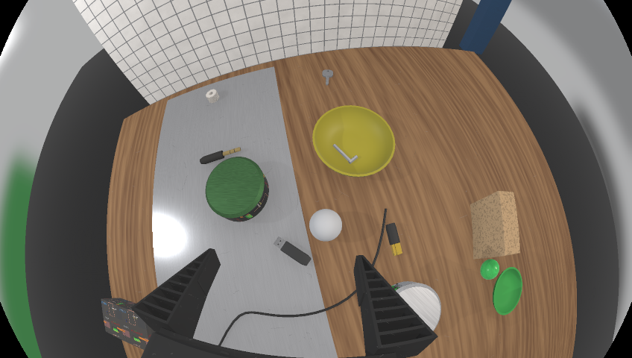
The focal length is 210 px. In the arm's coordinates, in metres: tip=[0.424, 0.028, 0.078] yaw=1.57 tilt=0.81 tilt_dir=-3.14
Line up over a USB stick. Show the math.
USB stick: pixel (292, 251)
Going straight down, the gripper lands at: (299, 260)
Error right in the picture ≈ -0.008 m
Error up in the picture ≈ 0.011 m
Picture right, in the arm's axes = (cos(yaw), sin(yaw)) = (cos(1.57), sin(1.57)) = (0.001, 1.000)
Picture up, in the arm's axes = (-sin(yaw), cos(yaw)) = (-1.000, 0.001)
Move = error right × picture right + error up × picture up = -0.008 × (0.001, 1.000) + 0.011 × (-1.000, 0.001) = (-0.011, -0.008) m
Goal = tip + move = (0.424, 0.028) + (-0.011, -0.008) = (0.413, 0.020) m
Distance to move = √((-0.011)² + (-0.008)²) = 0.014 m
Already lined up (within 0.02 m)? 0.014 < 0.02, so yes
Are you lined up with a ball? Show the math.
Ball: pixel (325, 224)
Going straight down, the gripper lands at: (299, 260)
Error right in the picture ≈ 0.032 m
Error up in the picture ≈ 0.041 m
Picture right, in the arm's axes = (cos(yaw), sin(yaw)) = (cos(1.57), sin(1.57)) = (0.001, 1.000)
Picture up, in the arm's axes = (-sin(yaw), cos(yaw)) = (-1.000, 0.001)
Move = error right × picture right + error up × picture up = 0.032 × (0.001, 1.000) + 0.041 × (-1.000, 0.001) = (-0.041, 0.032) m
Goal = tip + move = (0.424, 0.028) + (-0.041, 0.032) = (0.383, 0.060) m
Distance to move = √((-0.041)² + 0.032²) = 0.052 m
Lined up (within 0.02 m)? 0.052 ≥ 0.02, so no
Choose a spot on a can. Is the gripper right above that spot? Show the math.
Can: pixel (237, 189)
Going straight down, the gripper lands at: (299, 260)
Error right in the picture ≈ -0.078 m
Error up in the picture ≈ 0.083 m
Picture right, in the arm's axes = (cos(yaw), sin(yaw)) = (cos(1.57), sin(1.57)) = (0.001, 1.000)
Picture up, in the arm's axes = (-sin(yaw), cos(yaw)) = (-1.000, 0.001)
Move = error right × picture right + error up × picture up = -0.078 × (0.001, 1.000) + 0.083 × (-1.000, 0.001) = (-0.083, -0.078) m
Goal = tip + move = (0.424, 0.028) + (-0.083, -0.078) = (0.341, -0.050) m
Distance to move = √((-0.083)² + (-0.078)²) = 0.114 m
Lined up (within 0.02 m)? 0.114 ≥ 0.02, so no
